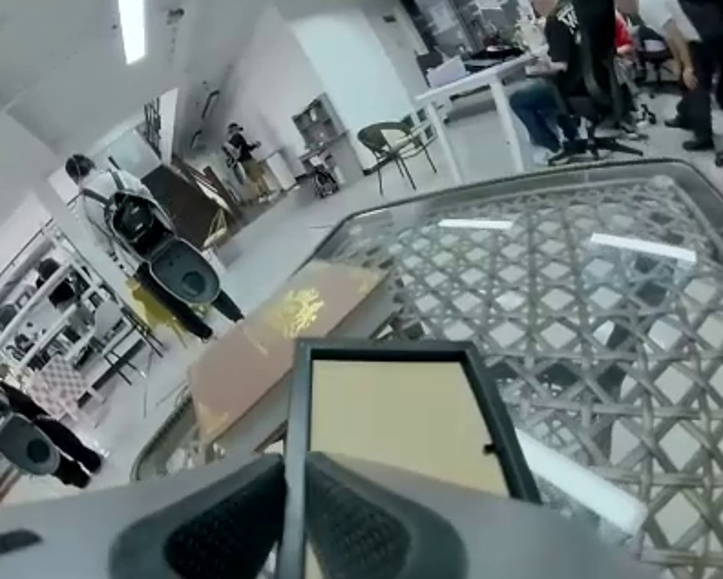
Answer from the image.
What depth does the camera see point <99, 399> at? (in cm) 200.3 centimetres.
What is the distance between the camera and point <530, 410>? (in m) 0.169 metres.
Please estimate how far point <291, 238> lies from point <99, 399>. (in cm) 297.3 centimetres.
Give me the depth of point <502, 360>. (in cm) 20.8 centimetres.
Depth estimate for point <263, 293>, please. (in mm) 2314 millimetres.
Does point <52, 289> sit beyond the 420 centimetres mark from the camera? No.
